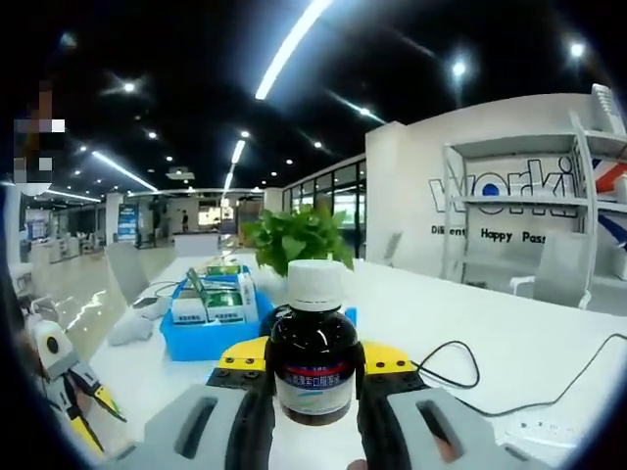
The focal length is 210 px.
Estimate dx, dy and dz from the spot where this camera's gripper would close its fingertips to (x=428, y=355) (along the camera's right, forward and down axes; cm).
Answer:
(18.7, 17.9, 15.7)

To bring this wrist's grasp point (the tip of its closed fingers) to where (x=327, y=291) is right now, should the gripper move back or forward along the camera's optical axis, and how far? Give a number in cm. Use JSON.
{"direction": "back", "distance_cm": 3.4}

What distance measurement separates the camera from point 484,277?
172.4 centimetres

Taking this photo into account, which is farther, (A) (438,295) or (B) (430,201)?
(B) (430,201)

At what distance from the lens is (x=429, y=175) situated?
8.031 feet

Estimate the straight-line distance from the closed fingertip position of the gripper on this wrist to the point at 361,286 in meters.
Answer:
0.663

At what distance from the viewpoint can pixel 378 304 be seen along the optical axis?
586mm

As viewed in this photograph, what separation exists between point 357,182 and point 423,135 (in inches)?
81.91

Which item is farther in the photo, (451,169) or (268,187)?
(268,187)

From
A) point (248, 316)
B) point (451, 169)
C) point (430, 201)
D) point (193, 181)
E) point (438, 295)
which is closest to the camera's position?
point (248, 316)

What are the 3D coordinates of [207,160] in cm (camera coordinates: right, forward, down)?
(-303.1, 458.8, -215.5)

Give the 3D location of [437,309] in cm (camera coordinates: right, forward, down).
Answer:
(33.1, 50.8, 19.7)

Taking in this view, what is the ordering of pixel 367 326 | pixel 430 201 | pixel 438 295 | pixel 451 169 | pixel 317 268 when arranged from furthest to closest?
pixel 430 201, pixel 451 169, pixel 438 295, pixel 367 326, pixel 317 268

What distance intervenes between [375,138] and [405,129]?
534 mm

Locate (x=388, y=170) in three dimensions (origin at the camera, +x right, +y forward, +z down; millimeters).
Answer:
(993, 2869, -1056)

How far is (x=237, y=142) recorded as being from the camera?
12.222ft

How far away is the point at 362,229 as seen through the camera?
426.4cm

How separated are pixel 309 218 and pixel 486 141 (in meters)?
1.944

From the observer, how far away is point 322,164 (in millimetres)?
5274

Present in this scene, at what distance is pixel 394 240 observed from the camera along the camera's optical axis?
6.619ft

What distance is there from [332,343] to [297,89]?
3.035m

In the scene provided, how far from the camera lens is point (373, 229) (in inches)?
127.54

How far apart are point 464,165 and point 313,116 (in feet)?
7.902

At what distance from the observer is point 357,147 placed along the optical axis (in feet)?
13.295

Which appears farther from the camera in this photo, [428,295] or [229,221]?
[229,221]

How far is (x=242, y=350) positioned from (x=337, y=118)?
360.6cm

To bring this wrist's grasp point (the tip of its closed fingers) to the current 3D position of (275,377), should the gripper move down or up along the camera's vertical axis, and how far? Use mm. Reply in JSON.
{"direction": "down", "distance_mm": 19}
